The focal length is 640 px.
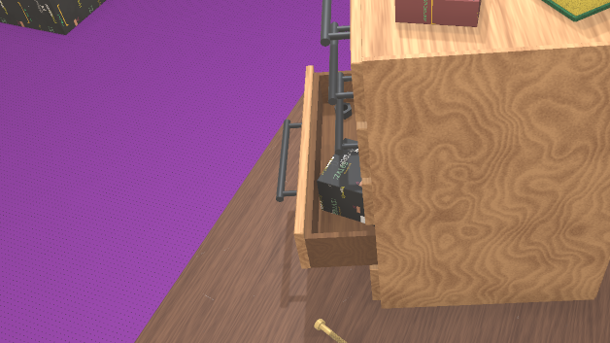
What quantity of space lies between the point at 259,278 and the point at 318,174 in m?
0.179

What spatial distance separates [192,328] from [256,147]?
1.237 m

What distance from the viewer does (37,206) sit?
80.79 inches

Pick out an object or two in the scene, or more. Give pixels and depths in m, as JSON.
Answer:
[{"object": "bolt", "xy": [328, 331], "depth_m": 0.868}]

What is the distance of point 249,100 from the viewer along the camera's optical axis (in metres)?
2.288

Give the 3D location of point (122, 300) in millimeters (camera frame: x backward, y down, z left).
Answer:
(-1760, 348, 489)

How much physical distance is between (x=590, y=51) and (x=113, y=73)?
2.190 meters

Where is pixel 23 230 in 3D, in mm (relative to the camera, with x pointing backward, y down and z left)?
(-1987, 179, 845)

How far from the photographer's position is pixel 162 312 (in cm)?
94.0

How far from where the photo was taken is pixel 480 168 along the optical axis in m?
0.684

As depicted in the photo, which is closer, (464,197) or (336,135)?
(464,197)

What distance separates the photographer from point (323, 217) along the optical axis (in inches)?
35.54

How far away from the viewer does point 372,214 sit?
0.761m

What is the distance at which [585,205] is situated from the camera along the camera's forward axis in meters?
0.720

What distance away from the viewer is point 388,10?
0.645 metres

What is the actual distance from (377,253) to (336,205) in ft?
0.367

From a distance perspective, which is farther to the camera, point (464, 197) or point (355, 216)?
point (355, 216)
